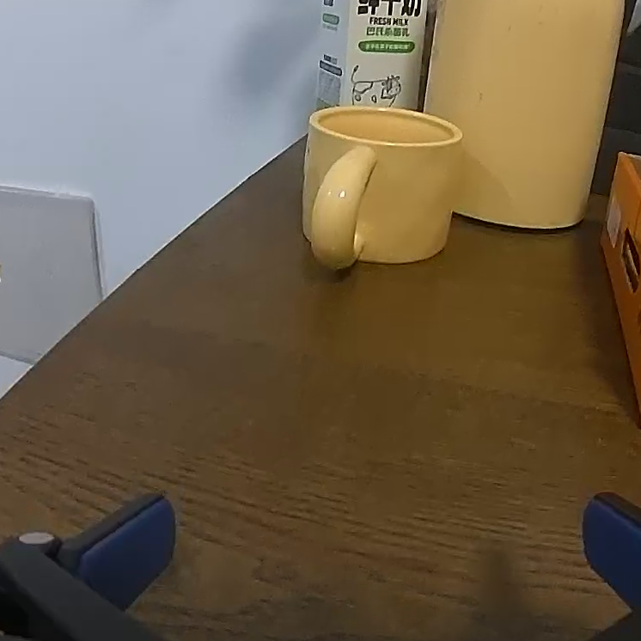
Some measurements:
Prompt: Along the camera's axes, how far is it from the yellow thermos jug seen at (529, 9) to the yellow mug seen at (381, 172) in each of left/right, up/down and forward/back?
Response: Left: 9.9 cm, down: 12.7 cm, back: 2.7 cm.

Prompt: Is the yellow mug too wide for the jaws at an opening of 20 cm? Reply YES or NO.
Response: NO.

